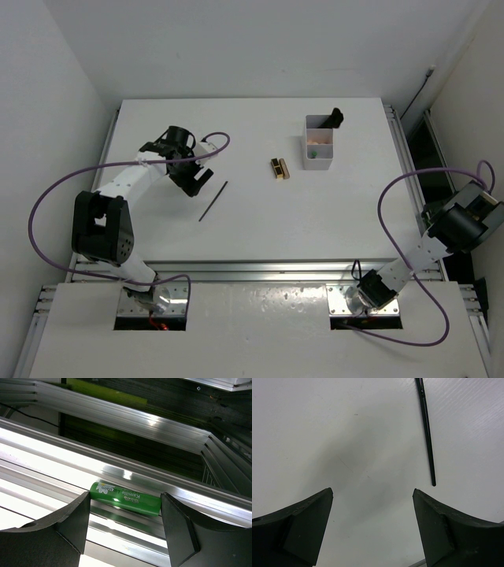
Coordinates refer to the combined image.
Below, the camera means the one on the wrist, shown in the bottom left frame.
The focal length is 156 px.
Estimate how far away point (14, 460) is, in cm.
17.6
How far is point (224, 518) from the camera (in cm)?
14.9
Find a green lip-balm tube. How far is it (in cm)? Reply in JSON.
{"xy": [130, 497], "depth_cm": 13.9}
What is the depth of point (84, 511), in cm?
12.6
